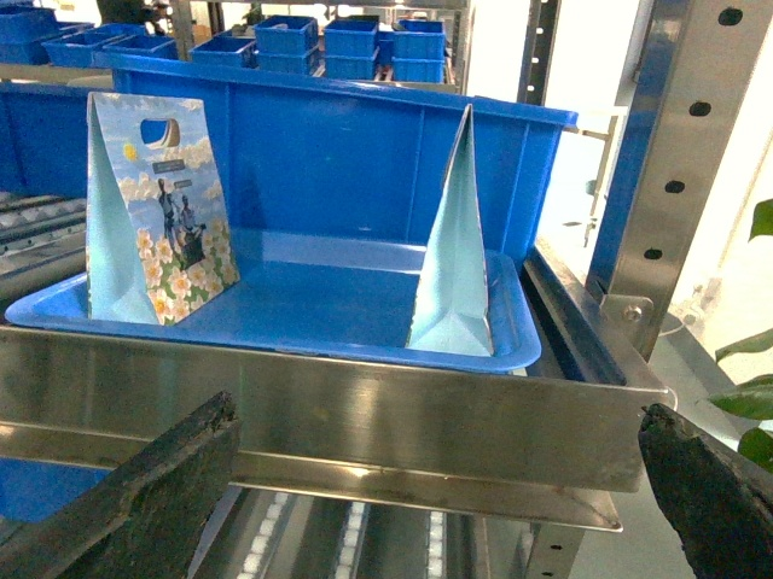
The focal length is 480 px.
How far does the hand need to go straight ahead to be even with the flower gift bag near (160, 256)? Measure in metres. 0.228m along the approach axis.
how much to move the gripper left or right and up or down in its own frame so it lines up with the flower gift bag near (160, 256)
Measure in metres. Move 0.181m left and 0.075m down.
